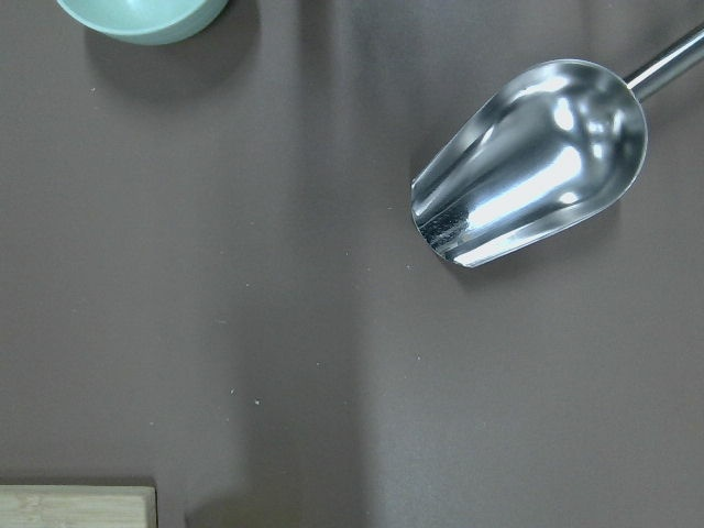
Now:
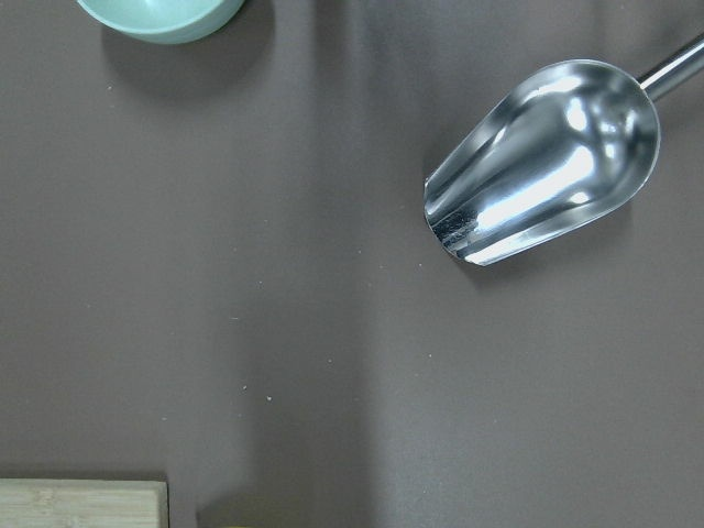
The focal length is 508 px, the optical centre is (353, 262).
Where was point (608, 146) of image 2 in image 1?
[596, 146]
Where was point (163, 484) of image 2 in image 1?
[151, 489]
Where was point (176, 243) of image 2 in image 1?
[162, 246]
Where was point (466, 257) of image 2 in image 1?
[455, 259]
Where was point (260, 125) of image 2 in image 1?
[246, 127]
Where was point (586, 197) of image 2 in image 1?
[575, 197]
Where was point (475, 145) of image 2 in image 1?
[463, 145]
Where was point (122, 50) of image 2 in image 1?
[106, 50]
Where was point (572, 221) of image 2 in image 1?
[561, 222]
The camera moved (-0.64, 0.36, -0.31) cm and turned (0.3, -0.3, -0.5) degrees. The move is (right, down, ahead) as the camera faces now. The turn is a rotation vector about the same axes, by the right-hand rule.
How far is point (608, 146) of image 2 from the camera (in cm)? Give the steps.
In image 1: (596, 146)
Lens distortion: small
With the camera's turn undone = (596, 146) rotated by (-0.3, 0.3, 0.5) degrees = (600, 151)
Shift in x = 600 − 608 = -8 px, too small to triangulate
Depth ≈ 32.1 cm
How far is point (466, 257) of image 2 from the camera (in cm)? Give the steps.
In image 1: (455, 259)
Lens distortion: small
With the camera's turn undone = (455, 259) rotated by (-0.3, 0.3, 0.5) degrees = (458, 263)
Shift in x = 458 − 466 = -8 px, too small to triangulate
Depth ≈ 34.8 cm
